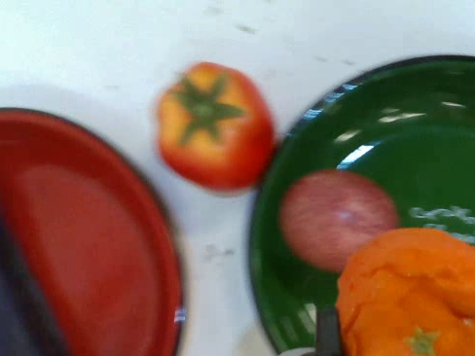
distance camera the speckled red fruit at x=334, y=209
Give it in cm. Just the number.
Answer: 31.5
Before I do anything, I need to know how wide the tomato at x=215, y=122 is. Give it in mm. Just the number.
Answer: 64
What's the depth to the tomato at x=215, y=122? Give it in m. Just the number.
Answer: 0.328
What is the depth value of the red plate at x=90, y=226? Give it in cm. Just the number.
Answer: 39.4
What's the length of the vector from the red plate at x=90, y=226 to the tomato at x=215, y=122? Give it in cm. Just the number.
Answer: 12.8
